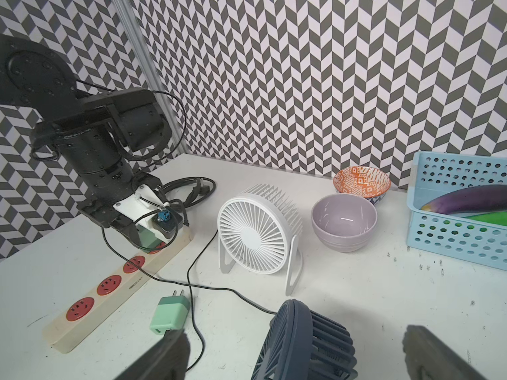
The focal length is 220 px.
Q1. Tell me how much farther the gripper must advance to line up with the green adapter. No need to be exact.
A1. 17 cm

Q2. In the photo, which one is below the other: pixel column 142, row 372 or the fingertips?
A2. pixel column 142, row 372

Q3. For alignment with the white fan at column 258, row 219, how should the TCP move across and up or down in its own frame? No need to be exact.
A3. left by 3 cm and down by 7 cm

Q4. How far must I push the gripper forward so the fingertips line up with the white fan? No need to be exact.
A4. 21 cm

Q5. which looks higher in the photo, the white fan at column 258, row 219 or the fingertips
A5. the white fan at column 258, row 219

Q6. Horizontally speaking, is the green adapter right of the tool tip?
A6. no

